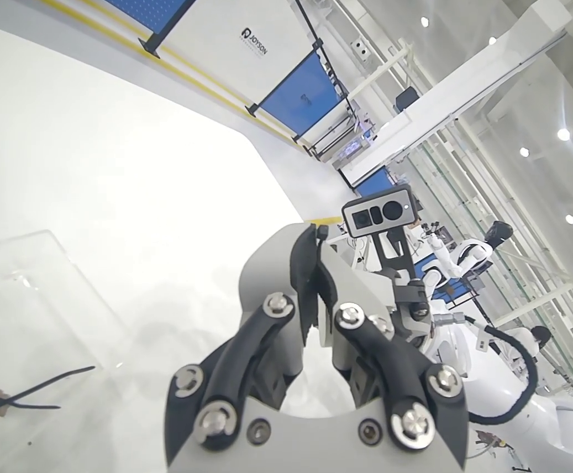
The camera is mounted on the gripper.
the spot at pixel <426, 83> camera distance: 187.5 inches
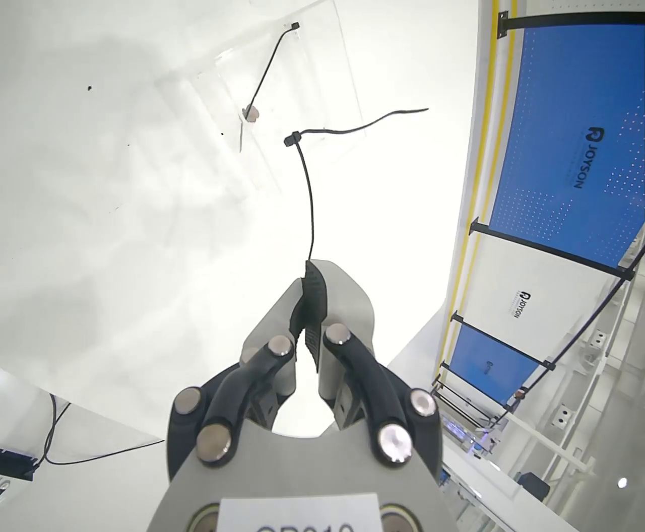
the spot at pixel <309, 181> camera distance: 9.5 inches
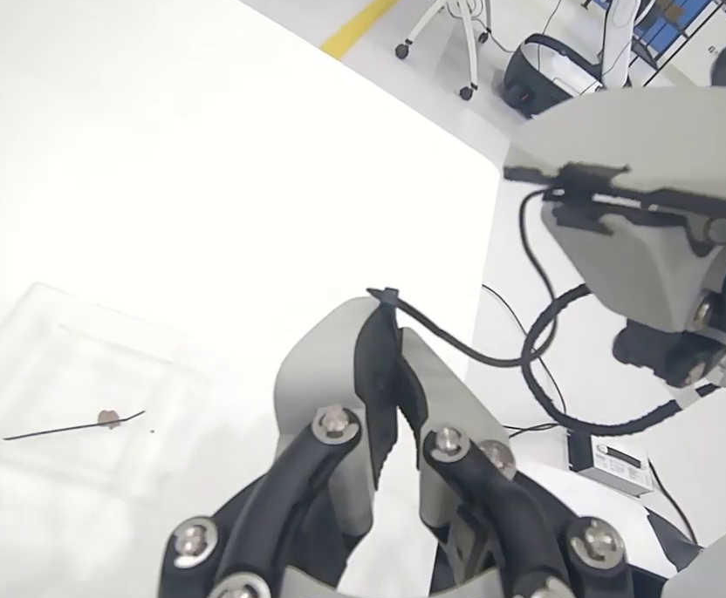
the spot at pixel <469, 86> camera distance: 95.4 inches
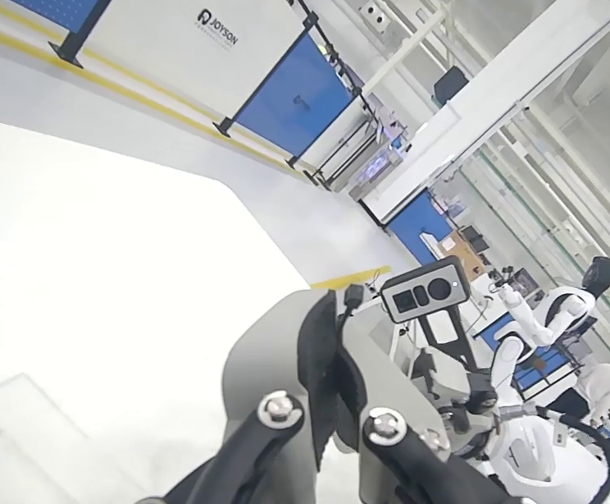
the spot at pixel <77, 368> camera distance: 10.6 inches
